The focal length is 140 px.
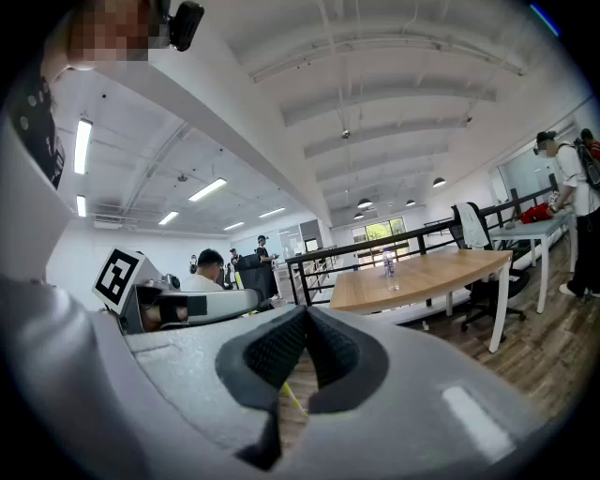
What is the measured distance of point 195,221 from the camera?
18.696ft

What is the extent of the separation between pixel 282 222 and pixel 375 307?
245.98 inches

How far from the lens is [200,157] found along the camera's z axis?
9.201ft

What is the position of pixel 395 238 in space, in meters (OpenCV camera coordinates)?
(1.027, 0.017, 1.406)

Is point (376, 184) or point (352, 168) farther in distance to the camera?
point (376, 184)

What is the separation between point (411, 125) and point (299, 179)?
3.894 meters

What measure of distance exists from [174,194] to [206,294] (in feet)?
18.684

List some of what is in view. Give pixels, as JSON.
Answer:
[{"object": "cup", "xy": [392, 277]}]

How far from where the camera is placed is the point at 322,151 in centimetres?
377.8

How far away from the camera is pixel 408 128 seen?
2.984 m

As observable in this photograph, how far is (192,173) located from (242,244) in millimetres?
4094

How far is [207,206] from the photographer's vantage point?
17.035 feet

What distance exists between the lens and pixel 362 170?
4948mm

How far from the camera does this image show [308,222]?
6.524 m

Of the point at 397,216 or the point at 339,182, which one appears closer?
the point at 339,182

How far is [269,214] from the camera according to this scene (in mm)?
6419

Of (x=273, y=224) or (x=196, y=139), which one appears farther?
(x=273, y=224)

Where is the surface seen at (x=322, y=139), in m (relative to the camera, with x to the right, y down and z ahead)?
(0.584, -2.733, 3.491)
